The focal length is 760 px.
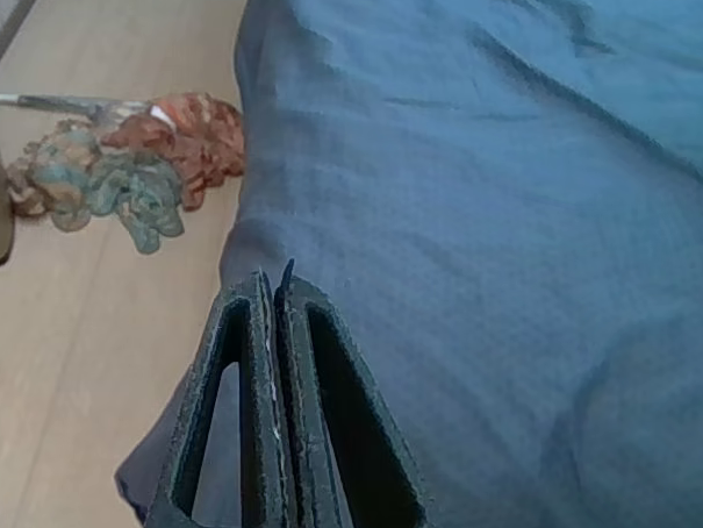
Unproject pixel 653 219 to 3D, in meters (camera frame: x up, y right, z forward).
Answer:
(0.026, 0.183, 0.518)

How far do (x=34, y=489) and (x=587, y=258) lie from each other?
712mm

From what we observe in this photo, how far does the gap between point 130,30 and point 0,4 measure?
0.899ft

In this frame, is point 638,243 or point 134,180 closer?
point 638,243

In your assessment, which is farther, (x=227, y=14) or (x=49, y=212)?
(x=227, y=14)

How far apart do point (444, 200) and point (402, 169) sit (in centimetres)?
3.7

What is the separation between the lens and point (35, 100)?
1408mm

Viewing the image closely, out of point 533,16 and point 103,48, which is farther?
point 103,48

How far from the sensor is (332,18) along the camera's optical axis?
0.664 metres

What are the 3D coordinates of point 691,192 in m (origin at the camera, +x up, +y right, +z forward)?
(0.044, 0.213, 0.541)

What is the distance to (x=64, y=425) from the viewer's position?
942mm

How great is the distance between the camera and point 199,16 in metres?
1.674

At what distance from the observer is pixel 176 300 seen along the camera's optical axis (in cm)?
111.5

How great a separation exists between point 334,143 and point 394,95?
7.3cm

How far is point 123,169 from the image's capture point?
4.161 ft

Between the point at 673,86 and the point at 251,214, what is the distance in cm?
34.8

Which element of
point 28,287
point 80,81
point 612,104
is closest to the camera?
point 612,104

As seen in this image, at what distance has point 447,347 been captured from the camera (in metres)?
0.442

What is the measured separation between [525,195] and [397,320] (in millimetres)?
134

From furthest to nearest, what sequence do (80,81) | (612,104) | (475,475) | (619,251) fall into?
(80,81), (612,104), (619,251), (475,475)

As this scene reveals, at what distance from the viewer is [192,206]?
1262 millimetres

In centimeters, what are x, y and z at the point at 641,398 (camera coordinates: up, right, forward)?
(-7.3, 15.2, 43.7)

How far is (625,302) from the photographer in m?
0.468
